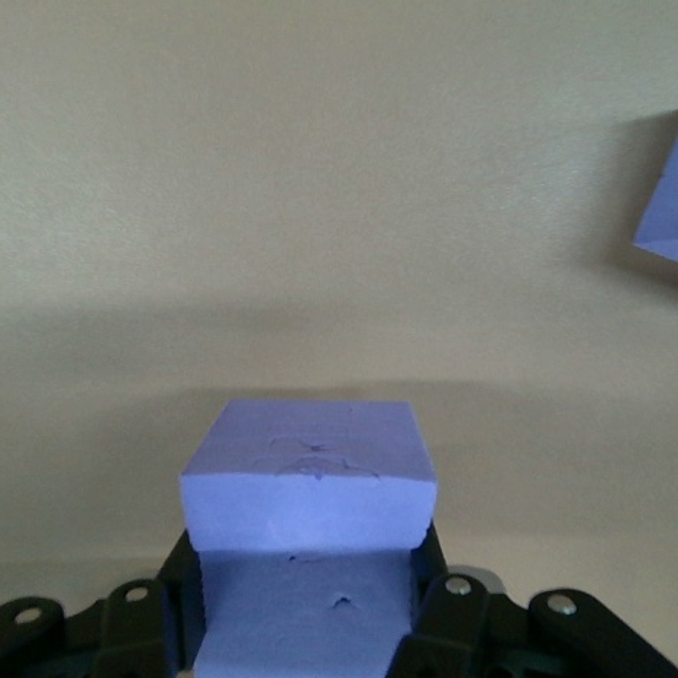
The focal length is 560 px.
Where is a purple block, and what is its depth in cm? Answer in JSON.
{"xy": [289, 475], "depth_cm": 12.7}
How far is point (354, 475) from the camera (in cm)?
12.8
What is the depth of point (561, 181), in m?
0.229
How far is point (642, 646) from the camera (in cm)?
9.5
